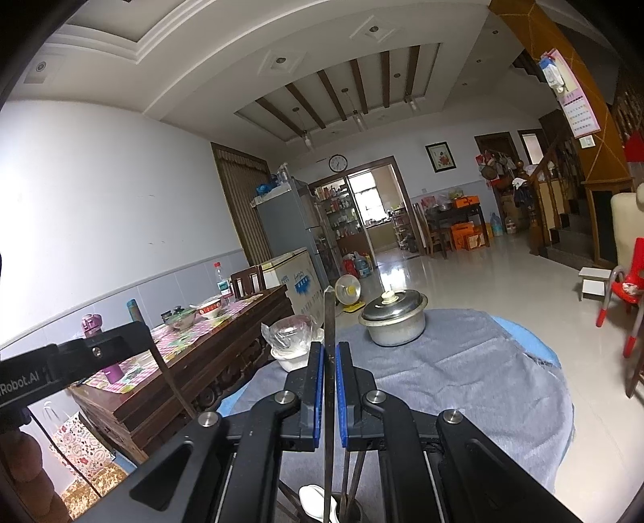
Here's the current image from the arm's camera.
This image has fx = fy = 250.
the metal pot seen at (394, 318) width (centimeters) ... 20.3
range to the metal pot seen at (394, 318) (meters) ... 0.658
